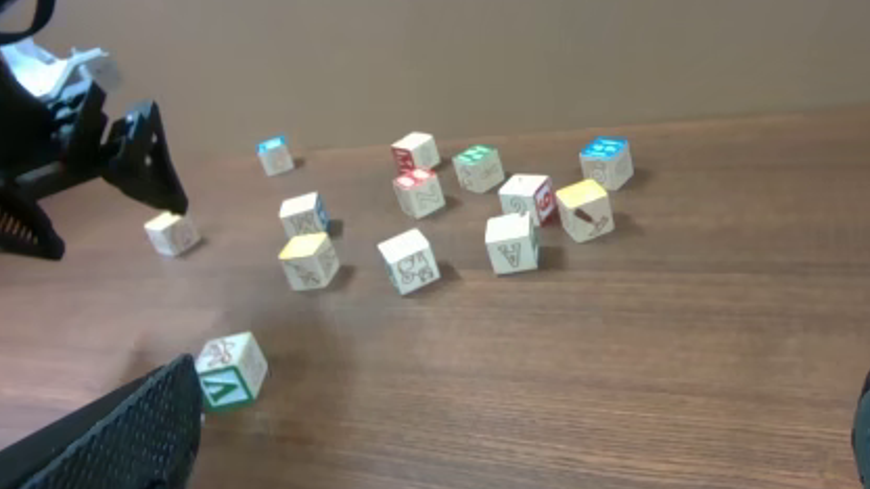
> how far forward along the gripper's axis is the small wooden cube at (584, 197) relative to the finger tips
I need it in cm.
34.3 cm.
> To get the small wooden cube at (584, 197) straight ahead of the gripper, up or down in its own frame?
Down.
